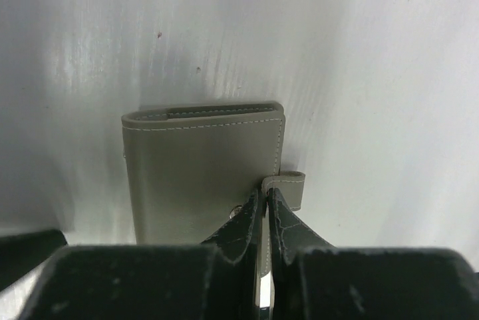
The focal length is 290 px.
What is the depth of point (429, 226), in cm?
25.0
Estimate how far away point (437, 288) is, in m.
0.031
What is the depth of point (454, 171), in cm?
23.1
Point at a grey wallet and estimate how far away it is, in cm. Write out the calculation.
Pixel: (203, 150)
Opposite edges: (129, 181), (280, 163)
Size in the image = √((280 − 129)² + (181 − 163)²) = 152 px
Real size ≈ 7.4 cm
Depth = focal length × real size ÷ size in the image = 290 × 7.4 ÷ 152 = 14.1 cm
